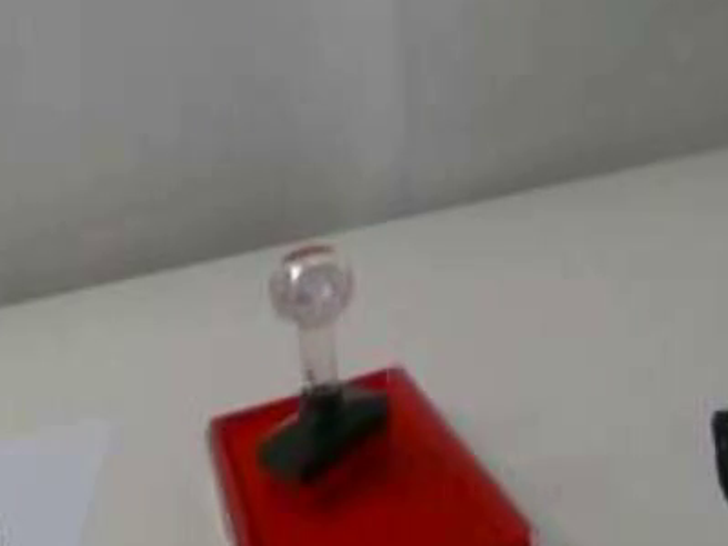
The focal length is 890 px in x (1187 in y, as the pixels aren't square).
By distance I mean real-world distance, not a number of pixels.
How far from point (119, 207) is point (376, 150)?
7.71 inches

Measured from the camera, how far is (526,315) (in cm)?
50.3

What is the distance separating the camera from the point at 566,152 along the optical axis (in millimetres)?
710

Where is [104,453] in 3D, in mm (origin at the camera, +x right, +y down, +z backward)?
(-127, 66, -422)

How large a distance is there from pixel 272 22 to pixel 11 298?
25.0 centimetres

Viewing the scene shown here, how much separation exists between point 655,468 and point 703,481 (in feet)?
0.060

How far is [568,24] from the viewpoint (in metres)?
0.689

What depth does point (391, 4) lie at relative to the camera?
65.9 cm

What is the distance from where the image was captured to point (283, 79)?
65.7 cm

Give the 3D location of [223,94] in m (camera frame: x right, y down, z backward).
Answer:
(-0.104, -0.097, -0.652)

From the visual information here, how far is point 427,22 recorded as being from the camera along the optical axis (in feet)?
2.191

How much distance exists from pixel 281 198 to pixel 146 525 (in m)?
0.335

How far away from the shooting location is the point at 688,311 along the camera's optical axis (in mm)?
484

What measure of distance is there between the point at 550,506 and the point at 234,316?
0.263 meters

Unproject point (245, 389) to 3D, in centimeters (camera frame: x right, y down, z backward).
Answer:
(-6.3, 4.7, -46.4)

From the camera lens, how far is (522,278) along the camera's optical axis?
0.550m

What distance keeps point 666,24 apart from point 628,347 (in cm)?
31.5

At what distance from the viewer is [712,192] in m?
0.643
